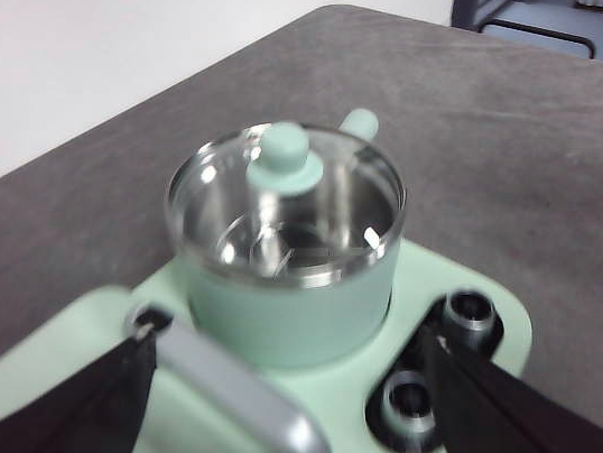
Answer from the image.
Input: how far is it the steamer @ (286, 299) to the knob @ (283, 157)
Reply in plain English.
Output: It comes to 8.4 cm.
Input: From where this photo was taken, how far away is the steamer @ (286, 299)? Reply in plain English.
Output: Around 29.0 cm.
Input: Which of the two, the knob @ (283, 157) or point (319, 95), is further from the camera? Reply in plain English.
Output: Point (319, 95) is further.
